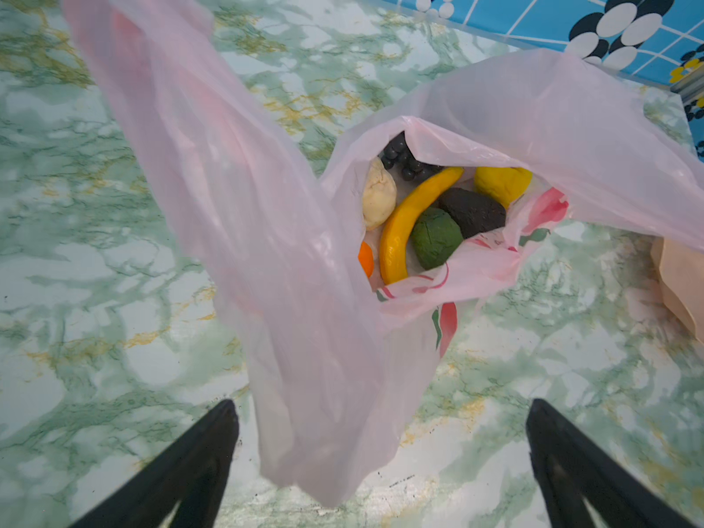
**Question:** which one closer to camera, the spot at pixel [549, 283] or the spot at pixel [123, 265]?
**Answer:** spot at pixel [123, 265]

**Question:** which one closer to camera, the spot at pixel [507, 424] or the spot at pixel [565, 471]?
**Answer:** spot at pixel [565, 471]

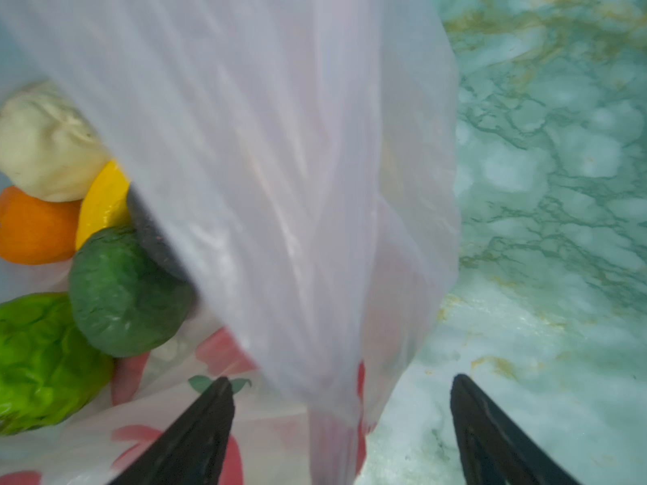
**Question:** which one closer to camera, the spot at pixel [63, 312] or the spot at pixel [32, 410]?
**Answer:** spot at pixel [32, 410]

